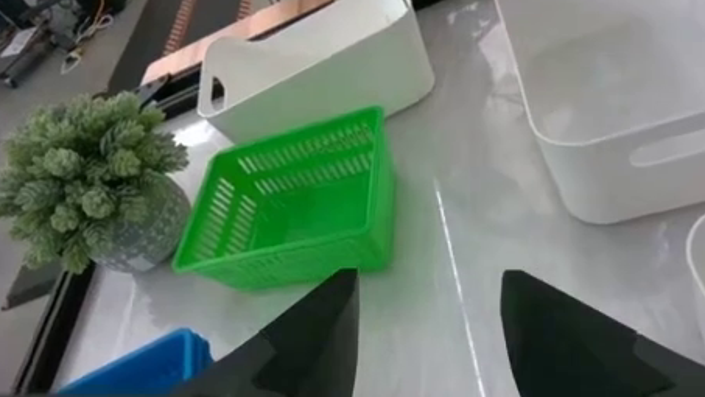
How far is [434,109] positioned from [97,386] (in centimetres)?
30.8

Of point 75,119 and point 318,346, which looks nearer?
point 318,346

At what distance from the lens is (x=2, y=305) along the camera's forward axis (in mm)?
2140

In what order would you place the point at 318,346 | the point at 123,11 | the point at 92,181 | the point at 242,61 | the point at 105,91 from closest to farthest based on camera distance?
the point at 318,346, the point at 92,181, the point at 242,61, the point at 105,91, the point at 123,11

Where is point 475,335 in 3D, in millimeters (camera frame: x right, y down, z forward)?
(70, 78, 283)

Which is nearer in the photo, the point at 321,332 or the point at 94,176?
the point at 321,332

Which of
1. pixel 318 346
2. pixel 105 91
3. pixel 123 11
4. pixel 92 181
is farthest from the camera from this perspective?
pixel 123 11

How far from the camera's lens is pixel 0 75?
11.852ft

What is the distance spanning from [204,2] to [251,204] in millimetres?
2931

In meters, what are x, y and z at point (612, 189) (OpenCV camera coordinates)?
(0.135, -0.005, 0.253)

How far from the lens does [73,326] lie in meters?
0.460

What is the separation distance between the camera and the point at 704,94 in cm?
30.8

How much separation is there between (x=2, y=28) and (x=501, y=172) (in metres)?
4.403

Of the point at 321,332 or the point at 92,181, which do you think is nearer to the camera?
the point at 321,332

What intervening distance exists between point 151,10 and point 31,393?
341.2 centimetres

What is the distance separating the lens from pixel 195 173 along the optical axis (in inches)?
20.55

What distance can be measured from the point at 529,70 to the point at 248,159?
238mm

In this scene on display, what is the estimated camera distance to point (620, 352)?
0.215 ft

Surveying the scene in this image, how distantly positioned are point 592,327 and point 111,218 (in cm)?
38.5

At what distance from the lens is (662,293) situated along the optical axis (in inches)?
9.78

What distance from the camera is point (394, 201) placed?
0.372 meters

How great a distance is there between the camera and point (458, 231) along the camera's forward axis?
1.091 feet

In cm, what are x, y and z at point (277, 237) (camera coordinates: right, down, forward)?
(-5.9, 3.1, 40.8)
